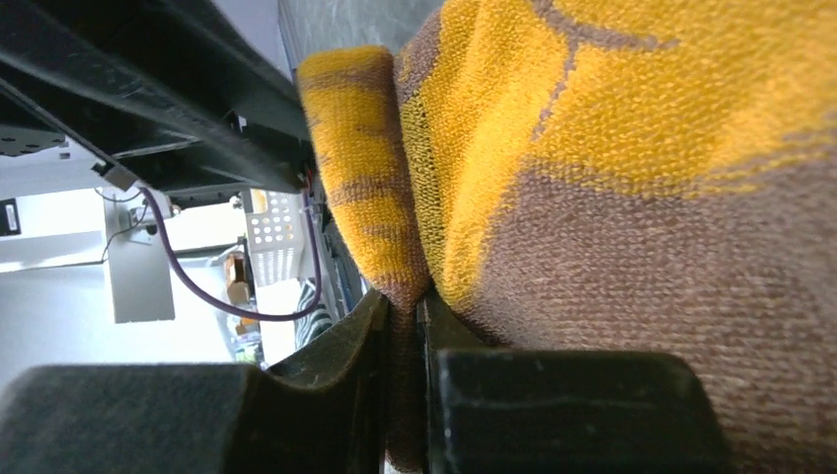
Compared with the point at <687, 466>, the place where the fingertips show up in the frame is higher.
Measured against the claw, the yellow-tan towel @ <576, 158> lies right.
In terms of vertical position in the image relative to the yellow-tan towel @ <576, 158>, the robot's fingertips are further down.
